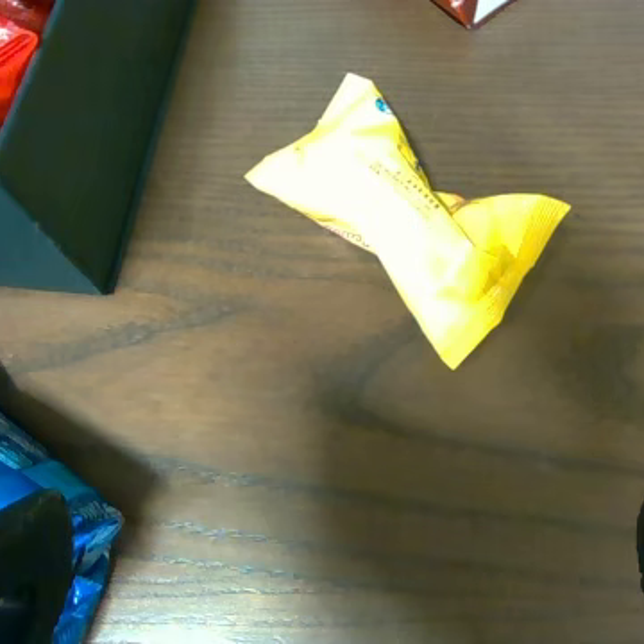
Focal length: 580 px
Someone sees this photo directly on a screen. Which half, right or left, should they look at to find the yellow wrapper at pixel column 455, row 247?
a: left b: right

b: right

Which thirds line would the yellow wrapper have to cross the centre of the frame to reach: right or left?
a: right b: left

b: left

